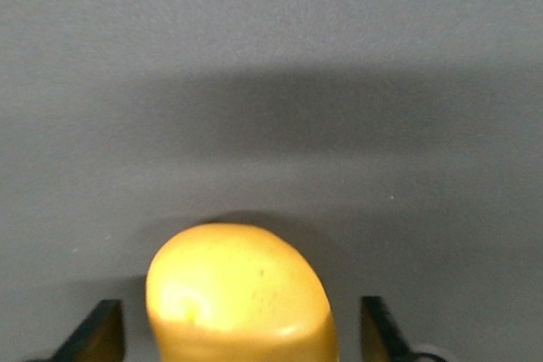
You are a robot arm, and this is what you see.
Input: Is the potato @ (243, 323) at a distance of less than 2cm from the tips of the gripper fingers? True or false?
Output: False
